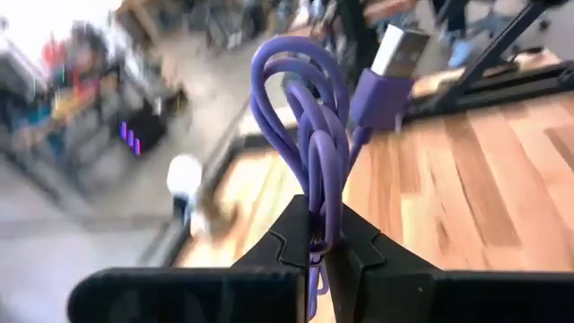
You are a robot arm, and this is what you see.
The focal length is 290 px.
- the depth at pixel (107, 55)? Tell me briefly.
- In this image, the depth of pixel (107, 55) is roughly 4.00m.
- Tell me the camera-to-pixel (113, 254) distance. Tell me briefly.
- Pixel (113, 254) appears at a camera distance of 2.30m.
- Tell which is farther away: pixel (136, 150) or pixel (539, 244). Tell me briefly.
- Ranking pixel (136, 150) and pixel (539, 244) by depth, the farther comes out as pixel (136, 150).
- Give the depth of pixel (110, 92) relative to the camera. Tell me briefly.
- Pixel (110, 92) lies at roughly 3.89m from the camera.
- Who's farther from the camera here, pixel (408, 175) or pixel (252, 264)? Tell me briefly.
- Looking at pixel (408, 175) and pixel (252, 264), the one further back is pixel (408, 175).
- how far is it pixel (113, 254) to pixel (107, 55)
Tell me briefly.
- Pixel (113, 254) and pixel (107, 55) are 3.02m apart.
